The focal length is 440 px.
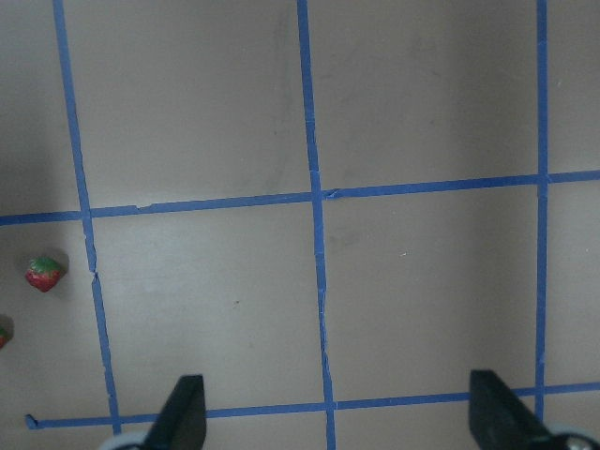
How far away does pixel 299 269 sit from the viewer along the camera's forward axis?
1.534ft

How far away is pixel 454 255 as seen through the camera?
1.526 feet

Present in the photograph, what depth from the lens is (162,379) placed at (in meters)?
0.48

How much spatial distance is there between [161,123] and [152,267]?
0.15 meters

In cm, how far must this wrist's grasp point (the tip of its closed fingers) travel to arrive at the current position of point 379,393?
35.9

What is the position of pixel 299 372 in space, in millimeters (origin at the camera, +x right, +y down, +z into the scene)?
(-2, 162, 483)

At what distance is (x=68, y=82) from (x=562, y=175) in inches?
20.42

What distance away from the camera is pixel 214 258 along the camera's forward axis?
46.6 centimetres

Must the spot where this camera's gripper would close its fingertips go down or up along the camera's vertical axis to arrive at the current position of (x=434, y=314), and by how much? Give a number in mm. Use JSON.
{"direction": "down", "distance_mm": 38}

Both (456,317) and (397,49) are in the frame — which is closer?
(397,49)

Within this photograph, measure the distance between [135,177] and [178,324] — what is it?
0.17 m

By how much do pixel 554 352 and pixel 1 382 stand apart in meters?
0.62

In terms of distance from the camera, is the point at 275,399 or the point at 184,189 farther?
the point at 275,399

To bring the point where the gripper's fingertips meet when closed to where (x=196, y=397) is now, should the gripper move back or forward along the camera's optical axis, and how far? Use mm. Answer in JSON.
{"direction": "back", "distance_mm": 27}

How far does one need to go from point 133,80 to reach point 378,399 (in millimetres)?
431

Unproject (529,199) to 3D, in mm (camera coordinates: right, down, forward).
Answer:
(240, -29, 457)

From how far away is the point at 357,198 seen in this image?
18.01 inches

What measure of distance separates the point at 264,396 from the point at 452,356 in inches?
8.38

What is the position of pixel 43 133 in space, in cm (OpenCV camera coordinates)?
(-26.7, -9.6, 44.9)

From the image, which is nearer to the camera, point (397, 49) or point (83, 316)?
point (397, 49)

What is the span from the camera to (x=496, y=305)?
47.2 cm

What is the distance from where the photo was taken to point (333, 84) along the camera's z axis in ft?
1.45

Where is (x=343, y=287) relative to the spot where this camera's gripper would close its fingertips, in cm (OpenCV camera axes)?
(3.4, 0.8, 31.0)

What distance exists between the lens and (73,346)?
477mm

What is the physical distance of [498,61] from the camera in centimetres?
43.8
